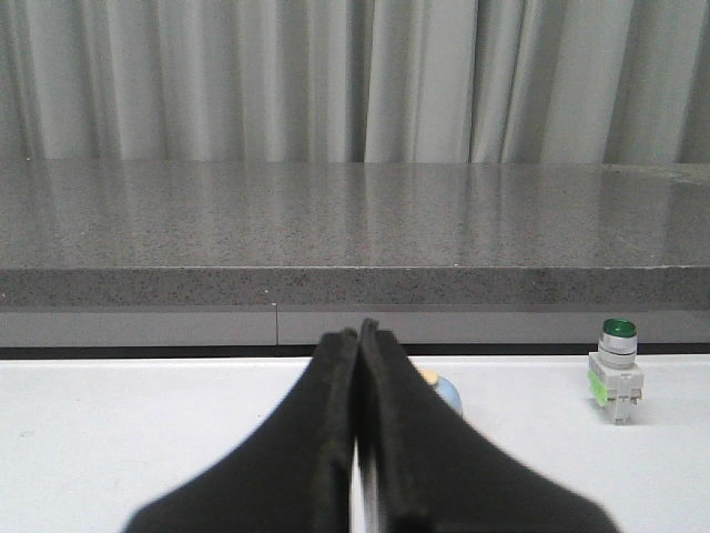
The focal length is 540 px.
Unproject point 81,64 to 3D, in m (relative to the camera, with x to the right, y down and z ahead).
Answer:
(-0.528, -0.340, 1.056)

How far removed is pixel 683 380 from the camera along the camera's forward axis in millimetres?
501

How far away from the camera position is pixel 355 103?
3.446ft

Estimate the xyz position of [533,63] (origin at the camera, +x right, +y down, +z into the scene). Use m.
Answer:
(0.334, -0.335, 1.031)

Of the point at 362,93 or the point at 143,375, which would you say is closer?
the point at 143,375

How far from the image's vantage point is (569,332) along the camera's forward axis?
55.3 cm

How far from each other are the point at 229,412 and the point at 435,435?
425 millimetres

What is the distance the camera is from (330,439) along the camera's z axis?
0.249 ft

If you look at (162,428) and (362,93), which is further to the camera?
(362,93)

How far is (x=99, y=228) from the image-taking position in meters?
0.648

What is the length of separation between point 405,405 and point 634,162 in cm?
125.4

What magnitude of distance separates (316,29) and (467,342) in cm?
69.9

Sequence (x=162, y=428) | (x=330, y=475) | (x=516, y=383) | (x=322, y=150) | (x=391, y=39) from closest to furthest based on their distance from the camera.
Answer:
(x=330, y=475) → (x=162, y=428) → (x=516, y=383) → (x=391, y=39) → (x=322, y=150)

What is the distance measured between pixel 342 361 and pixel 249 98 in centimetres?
101.0

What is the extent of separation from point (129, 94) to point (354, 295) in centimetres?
74.3

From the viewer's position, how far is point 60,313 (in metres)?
0.537

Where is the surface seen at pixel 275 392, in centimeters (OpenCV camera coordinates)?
(-7.3, 13.7, 49.5)

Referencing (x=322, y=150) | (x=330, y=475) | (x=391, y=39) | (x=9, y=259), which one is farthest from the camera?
(x=322, y=150)

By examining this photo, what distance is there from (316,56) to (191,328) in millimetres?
657

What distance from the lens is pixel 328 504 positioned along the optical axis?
0.201 ft

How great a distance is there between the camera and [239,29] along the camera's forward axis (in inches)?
40.05

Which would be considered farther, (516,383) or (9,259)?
(9,259)

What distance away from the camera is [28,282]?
0.524 metres
